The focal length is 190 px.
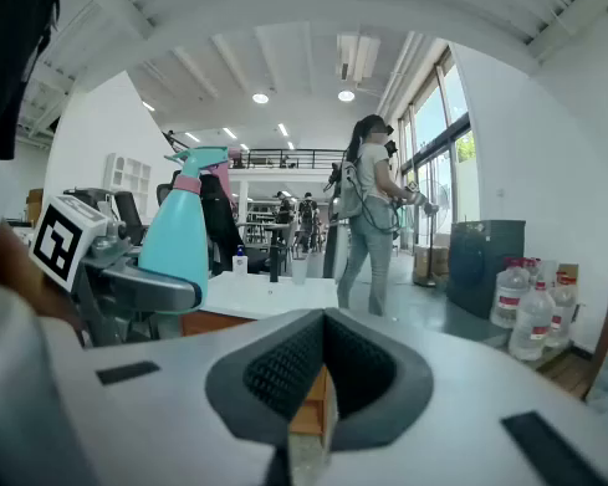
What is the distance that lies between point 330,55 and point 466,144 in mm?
4496

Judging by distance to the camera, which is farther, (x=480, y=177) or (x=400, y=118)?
(x=400, y=118)

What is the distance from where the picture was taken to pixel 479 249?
1.288m

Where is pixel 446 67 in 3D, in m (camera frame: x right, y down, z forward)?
(2.868, -3.506, 2.151)

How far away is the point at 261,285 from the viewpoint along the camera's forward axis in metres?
0.908

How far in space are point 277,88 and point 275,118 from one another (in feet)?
3.715

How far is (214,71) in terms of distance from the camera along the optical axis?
444.9 cm

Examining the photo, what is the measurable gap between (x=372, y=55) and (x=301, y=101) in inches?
134.68

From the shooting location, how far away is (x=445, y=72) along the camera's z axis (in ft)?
7.353

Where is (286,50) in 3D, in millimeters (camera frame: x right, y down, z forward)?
(-661, -5455, 3745)

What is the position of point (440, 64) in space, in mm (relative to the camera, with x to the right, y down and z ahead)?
(2875, -3766, 2273)

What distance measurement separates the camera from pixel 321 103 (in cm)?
587.6

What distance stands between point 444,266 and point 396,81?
483.2 cm

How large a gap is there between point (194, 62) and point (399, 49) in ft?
20.072

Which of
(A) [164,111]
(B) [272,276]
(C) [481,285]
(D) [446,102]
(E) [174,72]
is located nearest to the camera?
(B) [272,276]

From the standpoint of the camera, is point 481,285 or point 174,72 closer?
point 481,285

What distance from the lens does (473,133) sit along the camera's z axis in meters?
1.742

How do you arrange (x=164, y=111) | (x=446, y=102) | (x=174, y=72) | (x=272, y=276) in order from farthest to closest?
(x=164, y=111) → (x=174, y=72) → (x=446, y=102) → (x=272, y=276)

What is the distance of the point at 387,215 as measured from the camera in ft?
3.695

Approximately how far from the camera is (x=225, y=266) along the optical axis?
143.0cm

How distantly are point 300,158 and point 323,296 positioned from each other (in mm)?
6771

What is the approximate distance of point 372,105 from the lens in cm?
535.6

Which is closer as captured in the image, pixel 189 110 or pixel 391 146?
pixel 391 146
